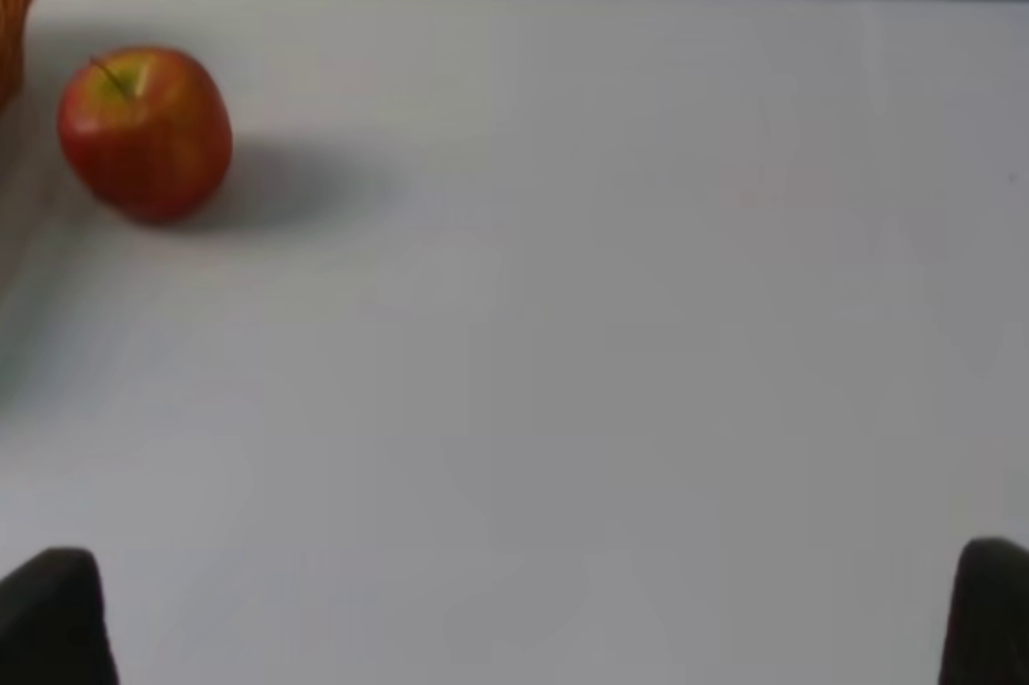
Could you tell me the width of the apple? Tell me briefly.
3.0 inches
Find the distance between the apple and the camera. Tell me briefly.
19.8 inches or so.
